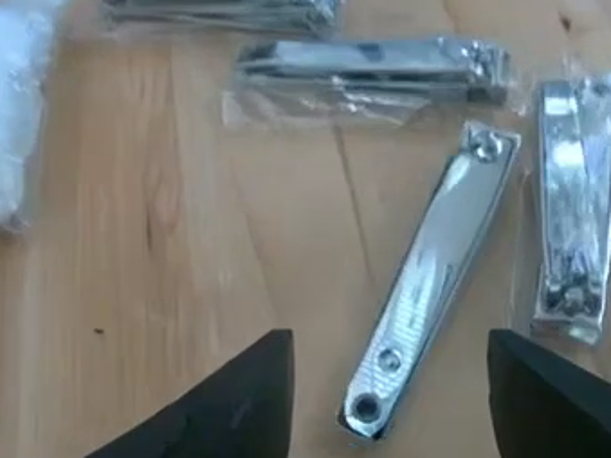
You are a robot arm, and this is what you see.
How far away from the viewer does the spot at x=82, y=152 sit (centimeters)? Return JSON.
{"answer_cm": 17.2}

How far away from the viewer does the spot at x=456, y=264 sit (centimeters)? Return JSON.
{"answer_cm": 13.3}

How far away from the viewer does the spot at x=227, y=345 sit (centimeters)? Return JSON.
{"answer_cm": 13.7}

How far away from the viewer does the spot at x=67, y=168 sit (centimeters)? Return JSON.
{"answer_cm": 17.0}

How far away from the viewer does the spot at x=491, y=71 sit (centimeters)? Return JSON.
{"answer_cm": 15.6}

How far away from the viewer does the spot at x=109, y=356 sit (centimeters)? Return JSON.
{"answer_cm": 14.0}

